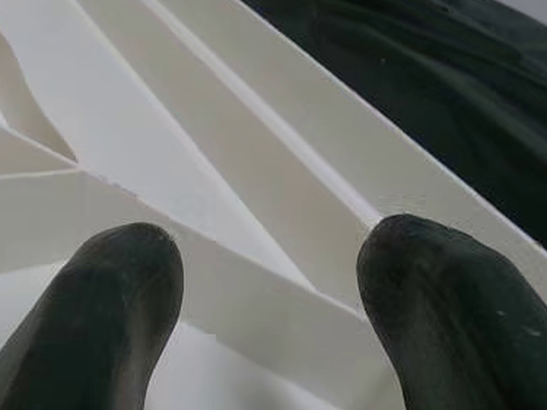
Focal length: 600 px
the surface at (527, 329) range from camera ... 65 millimetres.
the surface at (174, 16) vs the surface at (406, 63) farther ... The surface at (406, 63).
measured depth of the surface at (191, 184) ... 204 millimetres.
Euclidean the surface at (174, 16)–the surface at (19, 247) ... 163 millimetres.
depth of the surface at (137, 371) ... 73 millimetres.
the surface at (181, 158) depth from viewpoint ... 214 millimetres.
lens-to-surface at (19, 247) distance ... 150 millimetres.
